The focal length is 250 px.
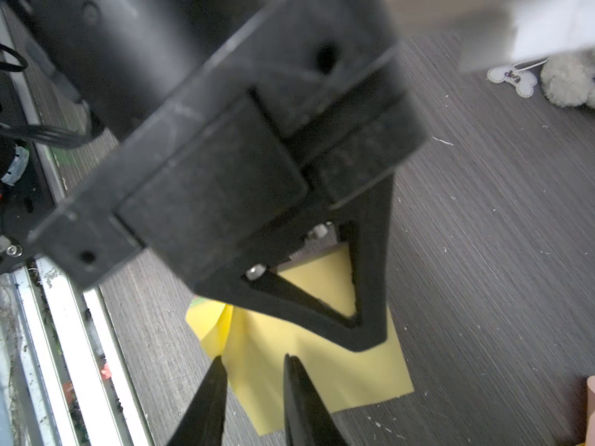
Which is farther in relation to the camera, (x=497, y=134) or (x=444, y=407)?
(x=497, y=134)

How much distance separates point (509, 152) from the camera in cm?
30.8

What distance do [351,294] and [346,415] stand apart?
167 millimetres

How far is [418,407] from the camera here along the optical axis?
22.5 centimetres

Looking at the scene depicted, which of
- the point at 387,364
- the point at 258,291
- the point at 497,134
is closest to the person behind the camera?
the point at 258,291

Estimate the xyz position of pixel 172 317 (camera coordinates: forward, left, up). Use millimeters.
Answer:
(206, 111, -78)

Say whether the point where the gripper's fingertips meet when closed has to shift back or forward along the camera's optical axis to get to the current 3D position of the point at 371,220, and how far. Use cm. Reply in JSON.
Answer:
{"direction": "back", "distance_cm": 2.2}

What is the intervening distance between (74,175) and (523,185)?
46.1 cm

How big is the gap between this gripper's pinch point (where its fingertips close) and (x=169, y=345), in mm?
151

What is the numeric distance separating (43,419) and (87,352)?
52 millimetres

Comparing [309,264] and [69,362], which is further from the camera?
[69,362]

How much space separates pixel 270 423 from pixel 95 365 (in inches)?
6.74

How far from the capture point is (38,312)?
7.35 inches

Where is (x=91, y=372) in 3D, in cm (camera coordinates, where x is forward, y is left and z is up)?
(18.3, 17.0, -11.6)

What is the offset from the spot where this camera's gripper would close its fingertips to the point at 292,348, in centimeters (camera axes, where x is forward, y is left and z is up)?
(1.3, -1.1, 0.2)

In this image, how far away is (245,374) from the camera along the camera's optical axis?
10.8cm

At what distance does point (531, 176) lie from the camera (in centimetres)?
30.4

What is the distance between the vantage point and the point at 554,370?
0.26 meters

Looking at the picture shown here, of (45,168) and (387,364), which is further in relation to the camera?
(45,168)

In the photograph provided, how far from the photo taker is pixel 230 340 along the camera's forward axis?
10.2cm

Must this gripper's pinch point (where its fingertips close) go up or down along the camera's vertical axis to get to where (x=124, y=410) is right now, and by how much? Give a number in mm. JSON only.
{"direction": "down", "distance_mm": 91}

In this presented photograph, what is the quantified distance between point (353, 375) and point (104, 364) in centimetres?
20.5

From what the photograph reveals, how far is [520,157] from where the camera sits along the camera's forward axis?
308 mm

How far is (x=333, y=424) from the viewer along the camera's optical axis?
0.212 ft

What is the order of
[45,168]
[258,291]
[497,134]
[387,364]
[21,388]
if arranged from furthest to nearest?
[497,134] > [45,168] > [21,388] > [387,364] > [258,291]

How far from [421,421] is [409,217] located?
0.16 metres

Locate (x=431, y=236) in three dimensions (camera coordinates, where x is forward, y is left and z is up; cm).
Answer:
(26.7, -12.8, -1.3)
